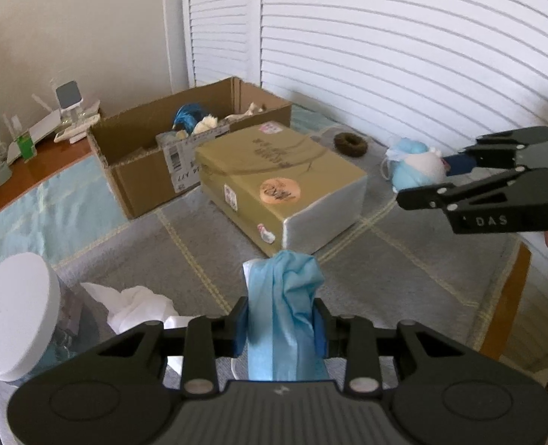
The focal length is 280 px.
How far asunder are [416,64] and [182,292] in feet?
1.25

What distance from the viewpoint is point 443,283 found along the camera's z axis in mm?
212

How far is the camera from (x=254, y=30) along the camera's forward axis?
481 mm

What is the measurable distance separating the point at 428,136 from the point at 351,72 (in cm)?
15.5

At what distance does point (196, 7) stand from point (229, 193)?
2.605ft

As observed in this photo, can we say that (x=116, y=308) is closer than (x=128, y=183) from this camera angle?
Yes

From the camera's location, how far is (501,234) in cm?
25.2

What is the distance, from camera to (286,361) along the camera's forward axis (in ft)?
0.37

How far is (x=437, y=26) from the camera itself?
0.24 m

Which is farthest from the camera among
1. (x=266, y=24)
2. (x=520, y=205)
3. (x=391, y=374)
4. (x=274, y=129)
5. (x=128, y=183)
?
(x=266, y=24)

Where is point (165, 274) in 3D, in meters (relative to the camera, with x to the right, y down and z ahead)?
(-0.093, 0.044, 0.224)

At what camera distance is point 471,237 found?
9.84 inches

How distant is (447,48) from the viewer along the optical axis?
0.805ft

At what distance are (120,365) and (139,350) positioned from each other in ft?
0.03

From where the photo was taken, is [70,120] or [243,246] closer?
[243,246]

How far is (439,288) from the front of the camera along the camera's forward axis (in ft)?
0.69

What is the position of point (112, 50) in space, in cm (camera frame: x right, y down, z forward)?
(-52.5, -56.6, 67.2)

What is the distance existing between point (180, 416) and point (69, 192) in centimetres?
38.0

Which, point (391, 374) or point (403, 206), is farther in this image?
point (403, 206)

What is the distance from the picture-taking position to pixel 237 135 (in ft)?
0.87

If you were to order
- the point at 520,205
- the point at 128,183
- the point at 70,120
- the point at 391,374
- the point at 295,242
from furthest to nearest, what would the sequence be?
the point at 70,120
the point at 128,183
the point at 295,242
the point at 391,374
the point at 520,205

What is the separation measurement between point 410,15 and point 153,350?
417 millimetres

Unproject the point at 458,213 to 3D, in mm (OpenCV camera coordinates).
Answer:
(114, -7, 146)
